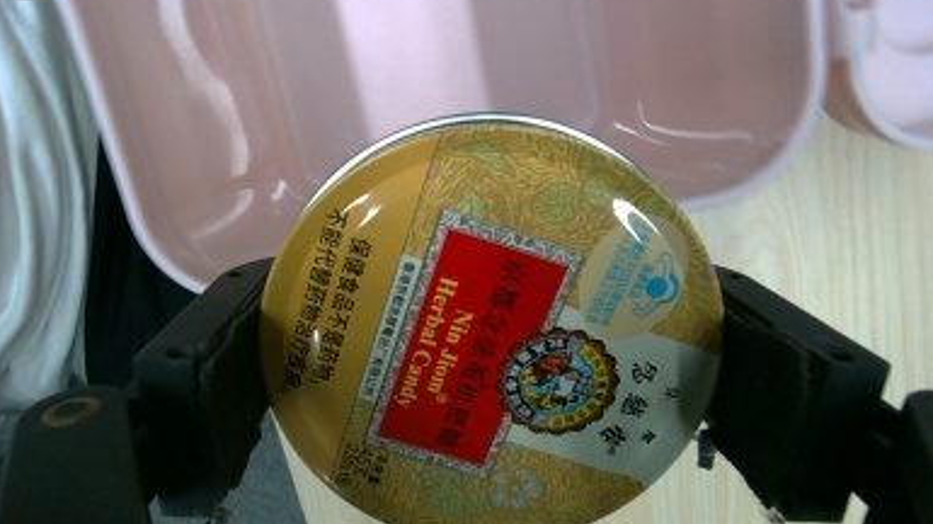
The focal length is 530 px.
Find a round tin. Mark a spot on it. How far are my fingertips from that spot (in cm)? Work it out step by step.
Where the fingertips would meet: at (469, 284), depth ≈ 11.2 cm
Round tin: at (490, 319), depth ≈ 6.9 cm
Forward = object depth - fingertip depth = 6.9 - 11.2 = -4.3 cm
Right of the fingertips ≈ -0.1 cm
Down from the fingertips ≈ 0.2 cm
Total distance = sqrt(forward^2 + right^2 + down^2) = sqrt((-4.3)^2 + (-0.1)^2 + 0.2^2) = 4.3 cm
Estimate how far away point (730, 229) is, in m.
0.251
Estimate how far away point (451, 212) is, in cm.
6.5
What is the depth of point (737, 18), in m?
0.229
